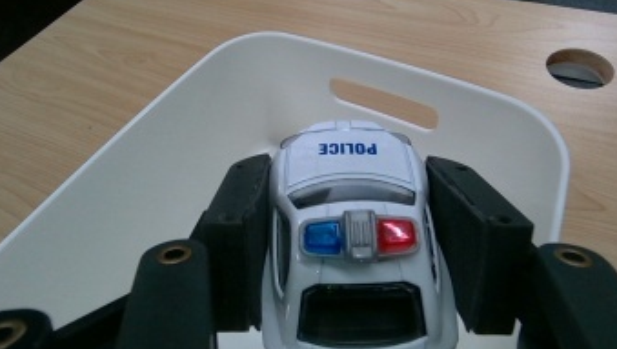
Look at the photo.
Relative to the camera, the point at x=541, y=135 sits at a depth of 17.9cm.
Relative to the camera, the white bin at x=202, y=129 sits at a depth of 25.4cm.
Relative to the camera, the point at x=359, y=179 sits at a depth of 8.4cm.
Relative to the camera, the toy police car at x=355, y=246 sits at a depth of 7.3cm.
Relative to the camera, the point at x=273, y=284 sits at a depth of 8.1cm.
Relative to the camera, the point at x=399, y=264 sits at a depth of 7.6cm.
